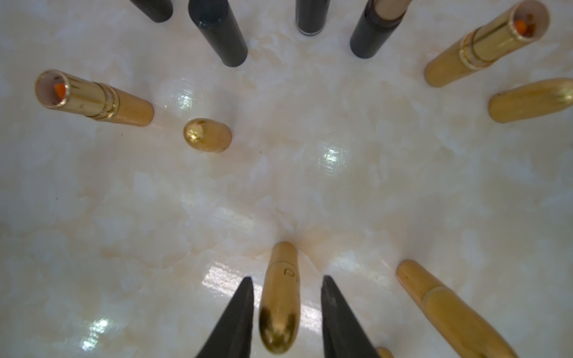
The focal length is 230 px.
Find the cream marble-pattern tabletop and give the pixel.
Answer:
(285, 179)

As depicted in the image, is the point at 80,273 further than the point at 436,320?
Yes

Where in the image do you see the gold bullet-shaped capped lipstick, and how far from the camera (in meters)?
(279,306), 0.094 meters

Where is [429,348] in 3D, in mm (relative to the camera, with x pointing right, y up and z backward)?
(96, -105, -159)

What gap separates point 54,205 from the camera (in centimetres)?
15.9

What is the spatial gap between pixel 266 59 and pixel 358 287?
156 millimetres

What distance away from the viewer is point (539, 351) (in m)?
0.158

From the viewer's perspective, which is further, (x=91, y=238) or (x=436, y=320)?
(x=91, y=238)

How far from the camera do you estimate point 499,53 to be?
0.334ft

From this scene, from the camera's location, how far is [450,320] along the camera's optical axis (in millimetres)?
110

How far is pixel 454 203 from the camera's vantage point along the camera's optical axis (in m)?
0.151

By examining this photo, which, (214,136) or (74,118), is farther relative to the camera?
(74,118)

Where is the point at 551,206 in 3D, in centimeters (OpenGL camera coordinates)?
(17.4, -1.6, -15.0)

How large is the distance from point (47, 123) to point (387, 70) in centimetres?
23.6

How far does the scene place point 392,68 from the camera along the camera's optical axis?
0.479 feet

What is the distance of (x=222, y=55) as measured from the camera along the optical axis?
0.439ft

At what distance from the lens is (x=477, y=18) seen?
142 mm

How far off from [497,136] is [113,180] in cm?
26.0

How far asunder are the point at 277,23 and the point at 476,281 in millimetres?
208
